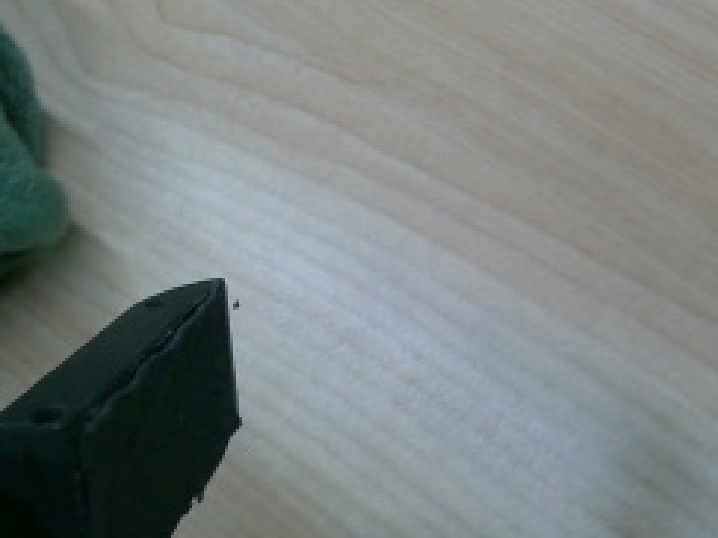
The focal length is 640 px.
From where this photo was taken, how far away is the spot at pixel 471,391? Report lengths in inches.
Around 5.2 in.
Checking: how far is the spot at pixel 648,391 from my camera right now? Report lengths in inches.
5.0 in, roughly.
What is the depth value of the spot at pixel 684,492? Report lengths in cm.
That's 11.7 cm.
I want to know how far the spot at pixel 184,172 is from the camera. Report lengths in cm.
About 16.3 cm from the camera.
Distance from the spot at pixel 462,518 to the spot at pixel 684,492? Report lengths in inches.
It comes to 1.7 in.
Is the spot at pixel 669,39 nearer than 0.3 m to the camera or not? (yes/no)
yes
